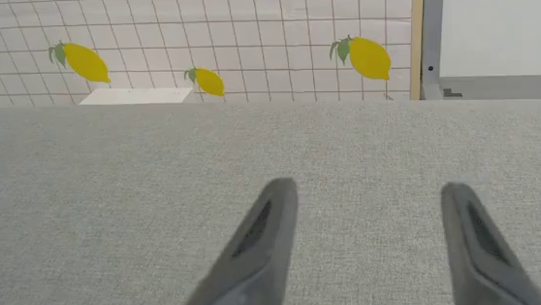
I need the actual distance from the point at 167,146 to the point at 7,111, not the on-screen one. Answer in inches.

~8.9 inches

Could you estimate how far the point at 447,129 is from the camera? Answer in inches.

~15.3 inches

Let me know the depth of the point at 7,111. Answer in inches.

~21.3 inches

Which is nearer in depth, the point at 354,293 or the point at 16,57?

the point at 354,293

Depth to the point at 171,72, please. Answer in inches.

~41.9 inches

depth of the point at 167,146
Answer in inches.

~16.4 inches

